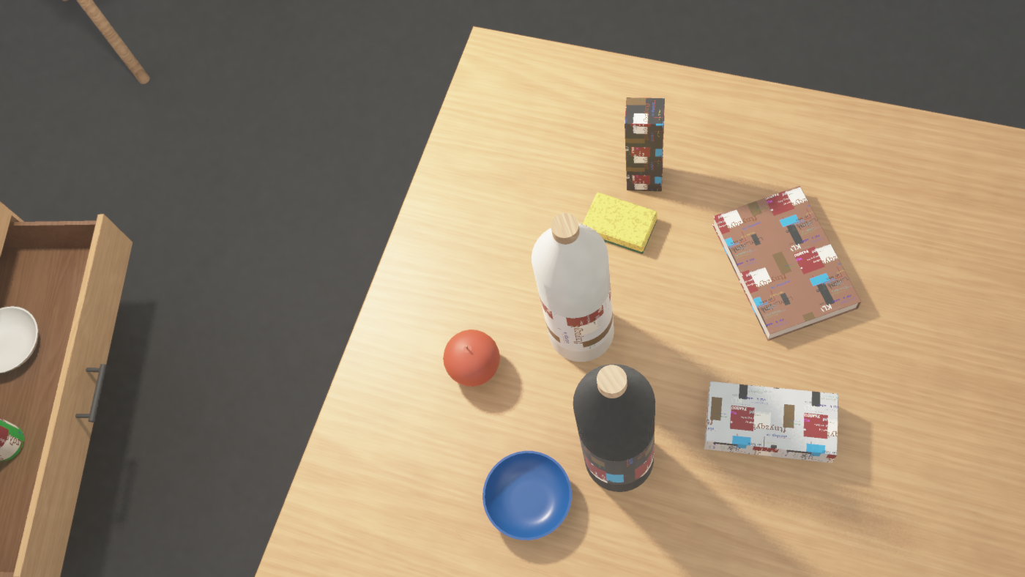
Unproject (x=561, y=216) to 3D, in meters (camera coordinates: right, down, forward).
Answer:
(0.053, -0.078, 1.105)

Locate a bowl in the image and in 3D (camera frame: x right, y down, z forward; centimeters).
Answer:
[527, 495], at (1.9, 26.2, 129.7)

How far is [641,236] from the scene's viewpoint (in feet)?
4.596

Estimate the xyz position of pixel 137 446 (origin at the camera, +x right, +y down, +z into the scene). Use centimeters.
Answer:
(-78.4, 33.0, 214.0)

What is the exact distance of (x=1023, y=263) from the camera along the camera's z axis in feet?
4.422

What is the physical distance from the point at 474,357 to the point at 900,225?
60.7cm

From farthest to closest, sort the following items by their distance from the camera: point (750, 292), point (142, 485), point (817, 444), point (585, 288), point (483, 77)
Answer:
point (142, 485) → point (483, 77) → point (750, 292) → point (817, 444) → point (585, 288)

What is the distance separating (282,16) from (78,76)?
0.532 metres

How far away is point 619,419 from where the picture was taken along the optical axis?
105.7 cm

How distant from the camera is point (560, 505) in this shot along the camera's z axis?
50.40 inches

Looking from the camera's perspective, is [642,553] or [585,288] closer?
[585,288]

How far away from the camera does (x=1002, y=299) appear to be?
1.331 meters

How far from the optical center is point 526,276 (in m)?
1.425

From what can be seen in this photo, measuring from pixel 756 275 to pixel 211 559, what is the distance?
4.137 ft

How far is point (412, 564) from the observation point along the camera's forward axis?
128.3 cm

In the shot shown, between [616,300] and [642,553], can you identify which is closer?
[642,553]

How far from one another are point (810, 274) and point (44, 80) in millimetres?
2046

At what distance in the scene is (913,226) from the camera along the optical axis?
4.551ft
